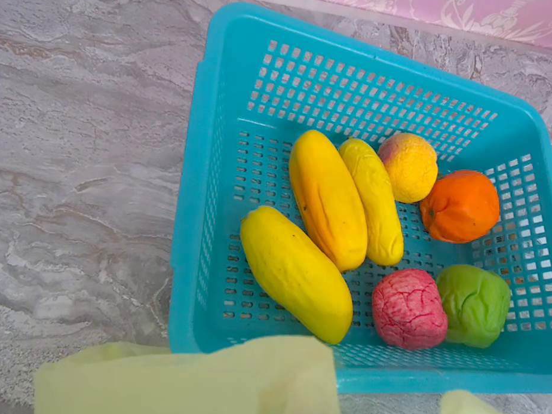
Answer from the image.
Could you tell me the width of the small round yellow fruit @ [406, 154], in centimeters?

about 5.3 centimeters

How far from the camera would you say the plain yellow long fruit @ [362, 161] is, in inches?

about 15.4 inches

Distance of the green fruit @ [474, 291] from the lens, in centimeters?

about 37.3 centimeters

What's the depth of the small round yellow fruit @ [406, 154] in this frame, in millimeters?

about 402 millimeters

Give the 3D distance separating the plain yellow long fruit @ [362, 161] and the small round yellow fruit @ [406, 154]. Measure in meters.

about 0.047 meters

